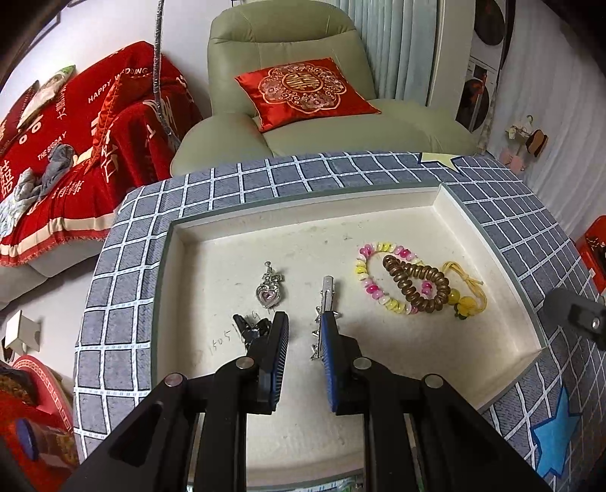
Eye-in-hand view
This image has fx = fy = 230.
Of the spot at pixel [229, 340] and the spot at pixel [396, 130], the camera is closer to the spot at pixel [229, 340].
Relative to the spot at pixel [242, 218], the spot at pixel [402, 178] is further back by 3.1 inches.
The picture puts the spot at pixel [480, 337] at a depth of 5.9 inches.
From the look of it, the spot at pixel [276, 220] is 8.6 inches from the camera.
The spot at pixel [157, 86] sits 16.6 inches from the camera.
